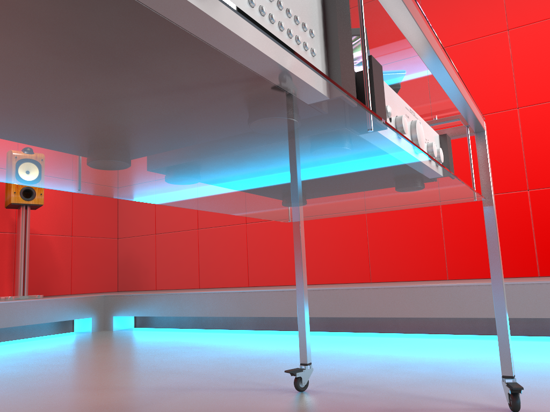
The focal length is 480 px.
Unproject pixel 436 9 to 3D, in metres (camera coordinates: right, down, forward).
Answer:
(1.07, -1.31, 3.17)

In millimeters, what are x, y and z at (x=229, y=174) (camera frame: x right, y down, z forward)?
(-67, -47, 695)

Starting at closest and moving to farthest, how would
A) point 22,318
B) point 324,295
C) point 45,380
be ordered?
point 45,380 < point 324,295 < point 22,318

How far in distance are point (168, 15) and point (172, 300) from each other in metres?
2.94

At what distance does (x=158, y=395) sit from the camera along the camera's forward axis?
1.38 metres

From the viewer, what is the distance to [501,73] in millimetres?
2912

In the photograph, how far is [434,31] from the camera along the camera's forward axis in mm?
736

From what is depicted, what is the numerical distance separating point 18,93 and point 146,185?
0.39m

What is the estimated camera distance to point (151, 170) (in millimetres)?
653

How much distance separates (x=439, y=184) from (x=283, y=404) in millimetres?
704

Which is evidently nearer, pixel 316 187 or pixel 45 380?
pixel 316 187

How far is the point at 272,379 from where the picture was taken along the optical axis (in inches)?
59.9

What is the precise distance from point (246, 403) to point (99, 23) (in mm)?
1150

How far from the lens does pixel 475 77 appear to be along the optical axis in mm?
2991

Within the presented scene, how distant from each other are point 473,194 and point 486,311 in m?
1.31

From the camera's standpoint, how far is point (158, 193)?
2.70ft

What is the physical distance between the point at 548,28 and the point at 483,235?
4.17ft

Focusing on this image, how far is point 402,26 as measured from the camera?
0.64 meters

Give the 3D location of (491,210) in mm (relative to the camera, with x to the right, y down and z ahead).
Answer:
(516, 10, 1134)

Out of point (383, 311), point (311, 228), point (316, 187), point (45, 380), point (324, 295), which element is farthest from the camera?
point (311, 228)

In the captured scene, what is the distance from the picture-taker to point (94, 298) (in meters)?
3.34

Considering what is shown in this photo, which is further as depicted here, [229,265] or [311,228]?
[229,265]

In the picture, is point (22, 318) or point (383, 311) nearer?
point (383, 311)
